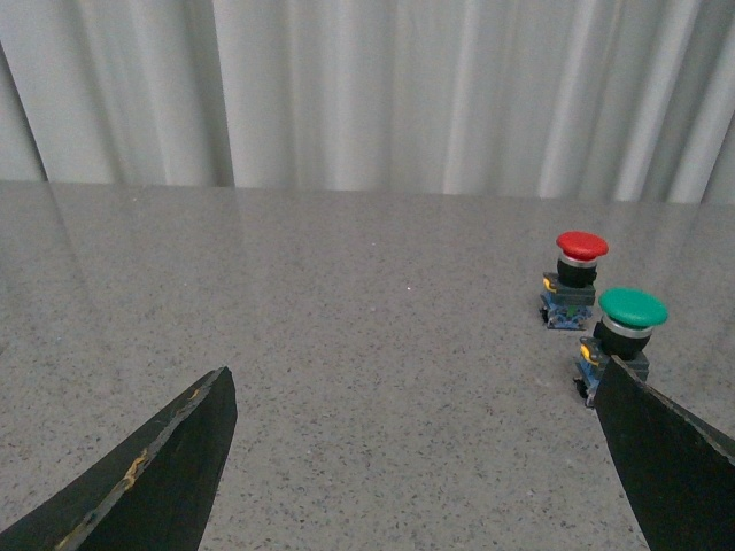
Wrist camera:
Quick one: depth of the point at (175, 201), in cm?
Approximately 65.7 centimetres
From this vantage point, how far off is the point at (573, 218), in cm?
Approximately 60.8 centimetres
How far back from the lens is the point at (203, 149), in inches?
Approximately 27.3 inches
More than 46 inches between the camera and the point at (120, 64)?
Nope
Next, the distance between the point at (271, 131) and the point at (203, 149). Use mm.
Approximately 113 millimetres
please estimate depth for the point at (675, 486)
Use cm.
Approximately 7.8 centimetres
